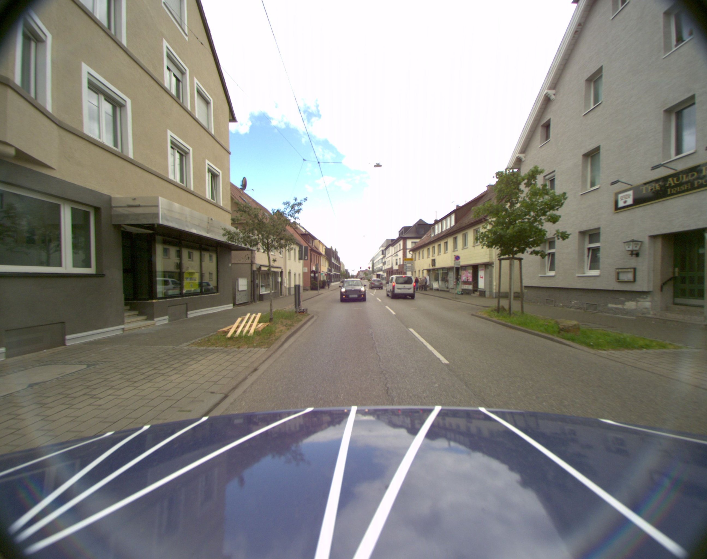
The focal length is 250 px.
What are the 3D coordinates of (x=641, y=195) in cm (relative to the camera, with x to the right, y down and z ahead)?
(924, -280, 799)

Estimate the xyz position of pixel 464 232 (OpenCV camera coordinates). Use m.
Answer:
(9.64, -4.32, 21.76)

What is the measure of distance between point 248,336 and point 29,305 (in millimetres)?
4058

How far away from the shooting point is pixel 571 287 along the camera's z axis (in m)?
10.8

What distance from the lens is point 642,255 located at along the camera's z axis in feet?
26.5

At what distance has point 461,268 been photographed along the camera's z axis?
876 inches

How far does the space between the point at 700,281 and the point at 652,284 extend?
1080 mm

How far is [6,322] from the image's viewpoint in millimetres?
4547

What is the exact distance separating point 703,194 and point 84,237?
16124mm

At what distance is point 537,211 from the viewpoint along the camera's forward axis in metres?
8.29

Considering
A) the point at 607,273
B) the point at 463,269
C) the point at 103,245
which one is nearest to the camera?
the point at 103,245

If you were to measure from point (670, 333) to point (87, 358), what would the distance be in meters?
14.1

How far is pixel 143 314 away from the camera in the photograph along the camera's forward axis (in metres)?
7.73

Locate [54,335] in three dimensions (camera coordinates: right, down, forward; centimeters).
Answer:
(-640, 114, 528)

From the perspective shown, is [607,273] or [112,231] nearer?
[112,231]

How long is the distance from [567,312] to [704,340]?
14.4 ft

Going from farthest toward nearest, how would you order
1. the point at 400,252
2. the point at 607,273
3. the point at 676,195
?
the point at 400,252
the point at 607,273
the point at 676,195

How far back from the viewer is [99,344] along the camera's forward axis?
20.1 feet

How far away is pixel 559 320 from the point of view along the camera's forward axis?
354 inches

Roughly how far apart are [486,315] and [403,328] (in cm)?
436

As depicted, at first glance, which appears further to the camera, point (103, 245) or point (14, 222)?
point (14, 222)

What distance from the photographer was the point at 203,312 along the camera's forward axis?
33.8ft
